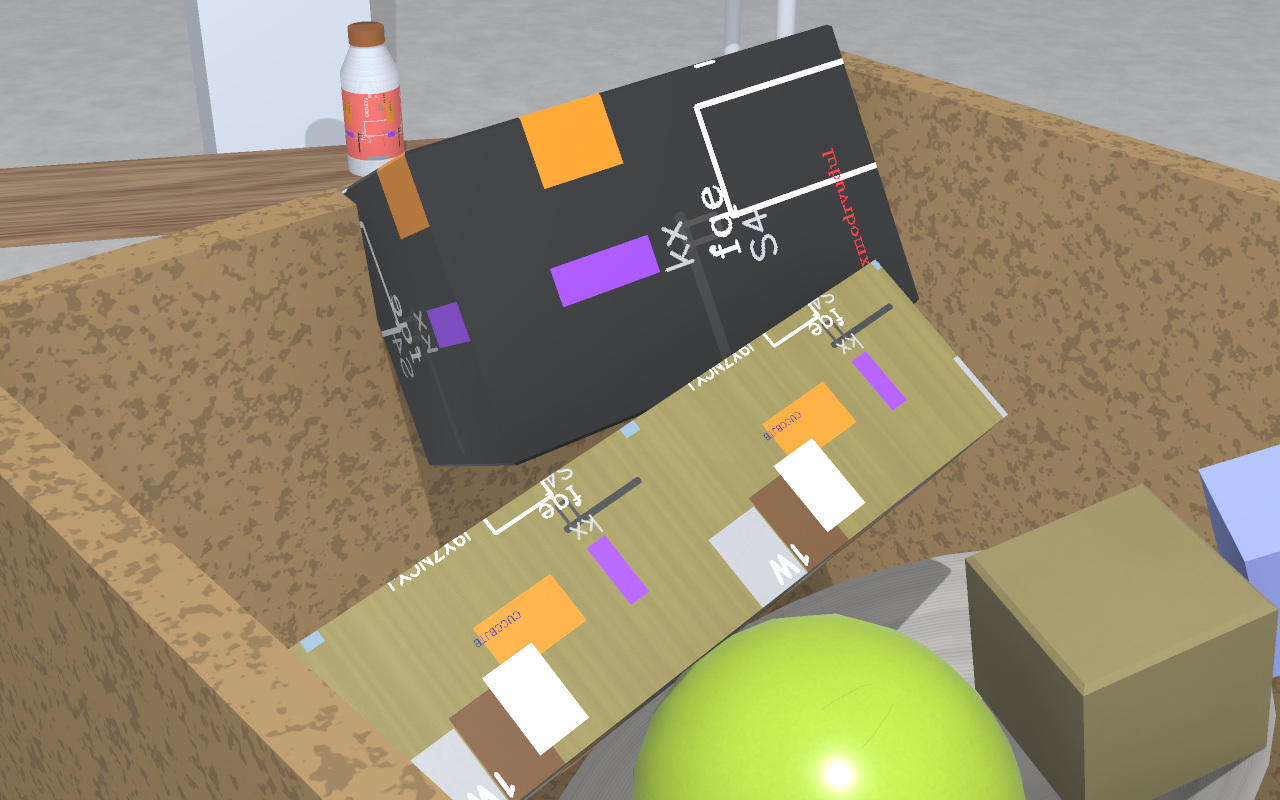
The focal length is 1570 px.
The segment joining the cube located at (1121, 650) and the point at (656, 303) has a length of 13 centimeters.
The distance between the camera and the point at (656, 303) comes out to 37 centimeters.
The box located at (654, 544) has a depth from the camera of 33 centimeters.
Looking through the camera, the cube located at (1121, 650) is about 30 centimeters away.
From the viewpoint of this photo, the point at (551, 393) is 36 centimeters away.
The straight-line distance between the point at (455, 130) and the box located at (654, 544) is 265 centimeters.
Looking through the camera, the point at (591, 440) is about 47 centimeters away.
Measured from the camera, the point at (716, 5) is 366 centimeters away.
